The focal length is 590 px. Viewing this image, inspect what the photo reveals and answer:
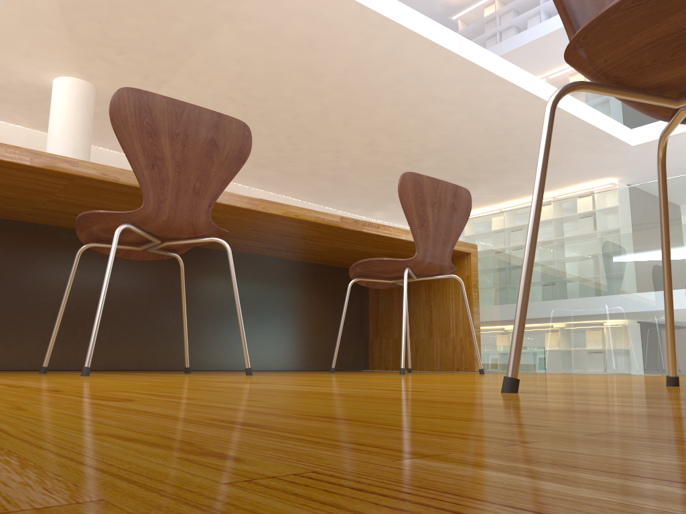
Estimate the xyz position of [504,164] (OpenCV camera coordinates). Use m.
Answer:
(2.24, -1.29, 8.24)

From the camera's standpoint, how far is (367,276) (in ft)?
7.38

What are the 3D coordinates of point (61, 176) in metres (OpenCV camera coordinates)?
(-0.81, -0.23, 1.71)

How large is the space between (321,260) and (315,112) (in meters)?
4.38

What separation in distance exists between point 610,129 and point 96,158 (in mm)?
6614

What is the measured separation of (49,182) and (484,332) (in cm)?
198

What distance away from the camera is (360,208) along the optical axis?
10.6 meters

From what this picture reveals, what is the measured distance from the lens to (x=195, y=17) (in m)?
5.32

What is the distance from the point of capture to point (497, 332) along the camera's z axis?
9.21 feet

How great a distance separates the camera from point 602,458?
176 mm

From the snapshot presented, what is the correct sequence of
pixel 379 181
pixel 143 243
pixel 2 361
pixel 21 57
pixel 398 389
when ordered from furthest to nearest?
1. pixel 379 181
2. pixel 21 57
3. pixel 2 361
4. pixel 143 243
5. pixel 398 389

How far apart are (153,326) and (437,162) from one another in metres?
6.38

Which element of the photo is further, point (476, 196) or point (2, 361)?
point (476, 196)

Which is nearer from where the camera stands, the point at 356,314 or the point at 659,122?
the point at 356,314

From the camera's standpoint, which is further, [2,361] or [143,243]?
[2,361]

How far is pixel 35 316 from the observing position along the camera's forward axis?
2245mm

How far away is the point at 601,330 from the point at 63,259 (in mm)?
2196

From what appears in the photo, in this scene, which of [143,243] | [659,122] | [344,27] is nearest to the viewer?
[143,243]

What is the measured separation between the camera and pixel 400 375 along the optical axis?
1789 millimetres

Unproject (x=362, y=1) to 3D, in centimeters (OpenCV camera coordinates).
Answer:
(17, -220, 510)

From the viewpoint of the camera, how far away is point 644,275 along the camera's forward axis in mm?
2370

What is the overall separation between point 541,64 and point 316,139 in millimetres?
4153

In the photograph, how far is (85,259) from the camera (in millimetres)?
2389
